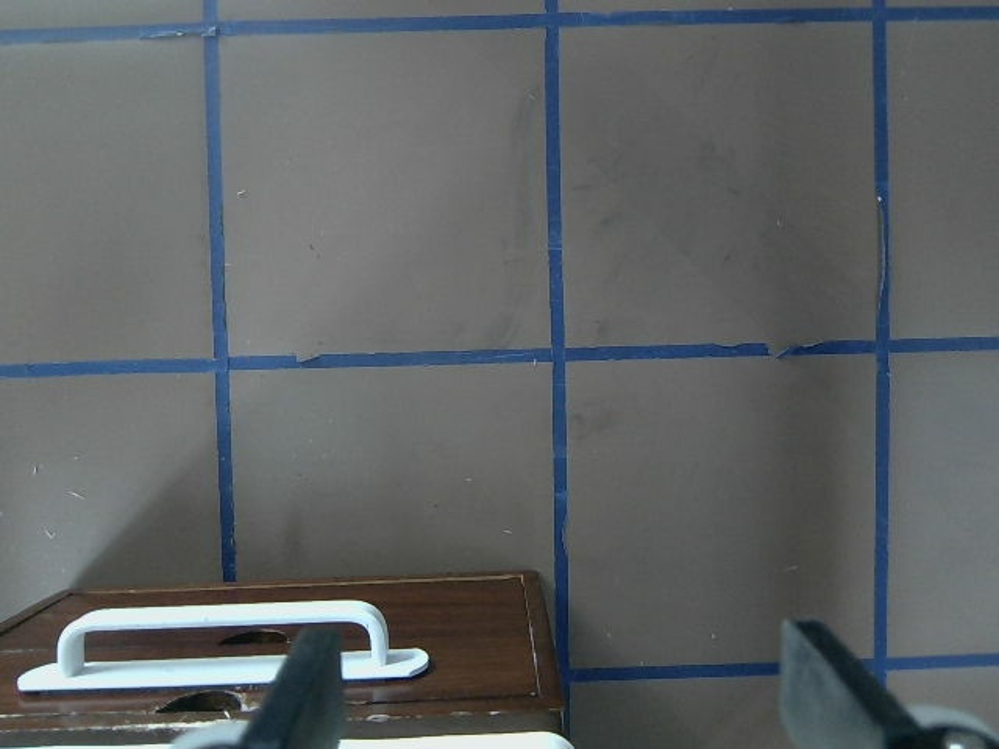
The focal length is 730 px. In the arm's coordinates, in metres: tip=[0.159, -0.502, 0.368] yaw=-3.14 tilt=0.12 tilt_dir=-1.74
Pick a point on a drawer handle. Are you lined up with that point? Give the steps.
Drawer handle: at (222, 615)
Where the gripper would land: (515, 462)
Offset right in the picture ≈ -0.154 m
Offset up in the picture ≈ -0.058 m
Picture right, in the arm's axes = (cos(yaw), sin(yaw)) = (cos(-3.14), sin(-3.14)) = (-1.000, -0.002)
Picture up, in the arm's axes = (-sin(yaw), cos(yaw)) = (0.002, -1.000)
Move = offset right × picture right + offset up × picture up = -0.154 × (-1.000, -0.002) + (-0.058) × (0.002, -1.000) = (0.154, 0.058) m
Goal = tip + move = (0.159, -0.502) + (0.154, 0.058) = (0.313, -0.444) m
Length of the move = √(0.154² + 0.058²) = 0.165 m
Lined up (within 0.02 m)? 0.165 ≥ 0.02, so no
